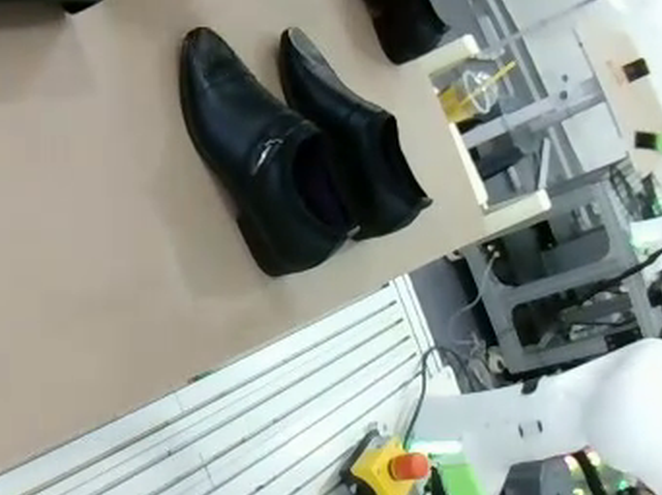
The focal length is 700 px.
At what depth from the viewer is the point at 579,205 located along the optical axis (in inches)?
110.72

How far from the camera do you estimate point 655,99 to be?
2.889 m

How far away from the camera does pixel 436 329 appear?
2671 millimetres

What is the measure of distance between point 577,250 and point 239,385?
90.54 inches

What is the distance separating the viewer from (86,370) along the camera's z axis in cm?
51.5

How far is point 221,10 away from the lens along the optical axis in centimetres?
77.9

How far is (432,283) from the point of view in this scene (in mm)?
2733

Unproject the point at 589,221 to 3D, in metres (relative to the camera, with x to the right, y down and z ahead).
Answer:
(1.117, -0.124, 2.896)

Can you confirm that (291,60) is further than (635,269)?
No

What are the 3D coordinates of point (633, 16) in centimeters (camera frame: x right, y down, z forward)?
(168.6, -127.2, 348.7)

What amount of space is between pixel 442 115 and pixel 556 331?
6.486 ft

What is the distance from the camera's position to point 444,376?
1151 mm

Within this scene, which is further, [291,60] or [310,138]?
[291,60]

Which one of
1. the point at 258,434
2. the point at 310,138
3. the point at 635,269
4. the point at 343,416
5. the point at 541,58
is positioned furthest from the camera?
the point at 541,58

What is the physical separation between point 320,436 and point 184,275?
368 millimetres

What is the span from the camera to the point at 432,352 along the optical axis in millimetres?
1147

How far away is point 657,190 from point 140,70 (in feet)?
8.737

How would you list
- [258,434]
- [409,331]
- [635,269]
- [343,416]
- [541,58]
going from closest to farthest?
[258,434]
[343,416]
[409,331]
[635,269]
[541,58]

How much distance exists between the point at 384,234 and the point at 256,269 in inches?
9.47

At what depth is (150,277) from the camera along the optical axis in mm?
591

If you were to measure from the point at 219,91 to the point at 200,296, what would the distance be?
0.678ft

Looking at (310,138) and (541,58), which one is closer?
(310,138)

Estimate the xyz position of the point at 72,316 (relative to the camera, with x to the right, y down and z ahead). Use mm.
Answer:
(-201, 53, 520)
